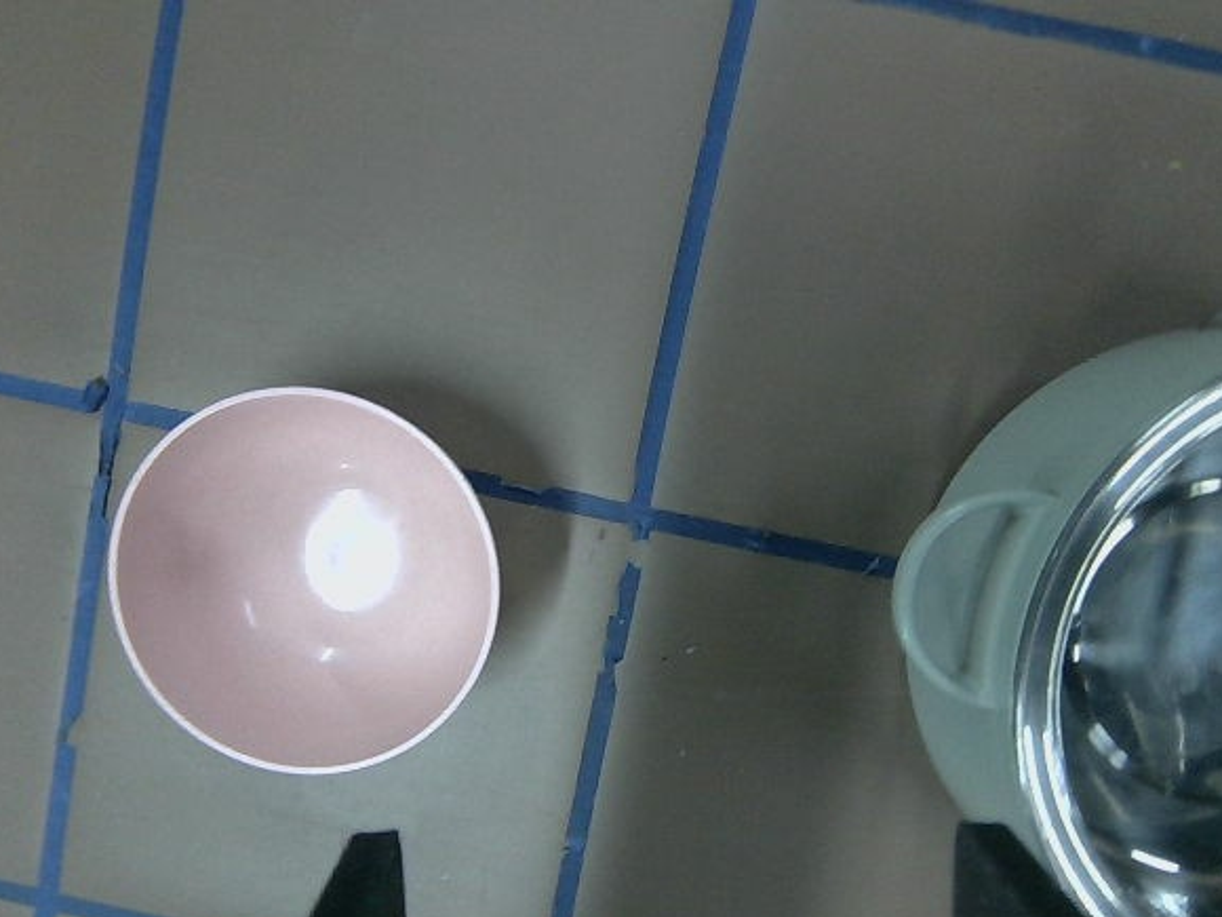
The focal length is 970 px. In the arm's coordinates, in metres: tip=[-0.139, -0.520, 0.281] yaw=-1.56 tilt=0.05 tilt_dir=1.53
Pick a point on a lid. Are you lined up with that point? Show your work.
Lid: pixel (1142, 673)
Going straight down, the gripper lands at: (655, 575)
Offset right in the picture ≈ 0.186 m
Offset up in the picture ≈ -0.030 m
Picture right, in the arm's axes = (cos(yaw), sin(yaw)) = (cos(-1.56), sin(-1.56)) = (0.011, -1.000)
Picture up, in the arm's axes = (-sin(yaw), cos(yaw)) = (1.000, 0.011)
Move = offset right × picture right + offset up × picture up = 0.186 × (0.011, -1.000) + (-0.030) × (1.000, 0.011) = (-0.028, -0.186) m
Goal = tip + move = (-0.139, -0.520) + (-0.028, -0.186) = (-0.167, -0.706) m
Distance to move = √((-0.028)² + (-0.186)²) = 0.188 m
Lined up (within 0.02 m)? 0.188 ≥ 0.02, so no
